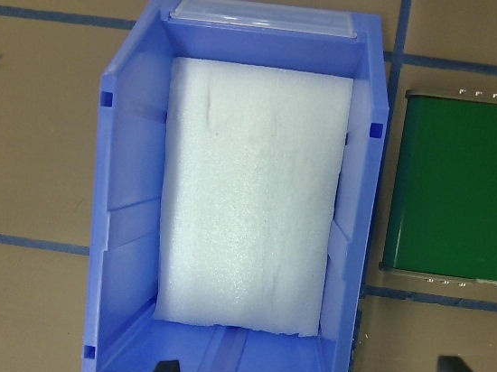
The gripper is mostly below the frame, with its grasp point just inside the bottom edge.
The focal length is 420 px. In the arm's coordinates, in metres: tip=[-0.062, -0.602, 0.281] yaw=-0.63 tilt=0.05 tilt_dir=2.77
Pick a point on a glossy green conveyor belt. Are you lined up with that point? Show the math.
Glossy green conveyor belt: at (475, 207)
Going straight down, the gripper lands at: (297, 245)
Error right in the image ≈ 0.157 m
Error up in the image ≈ 0.040 m
Image right, in the arm's axes = (cos(yaw), sin(yaw)) = (cos(-0.63), sin(-0.63)) = (0.808, -0.589)
Image up, in the arm's axes = (-sin(yaw), cos(yaw)) = (0.589, 0.808)
Move = error right × image right + error up × image up = 0.157 × (0.808, -0.589) + 0.040 × (0.589, 0.808) = (0.150, -0.060) m
New position = tip + move = (-0.062, -0.602) + (0.150, -0.060) = (0.088, -0.662) m
Length of the move = √(0.150² + (-0.060)²) = 0.162 m
Lined up (within 0.02 m)? 0.162 ≥ 0.02, so no
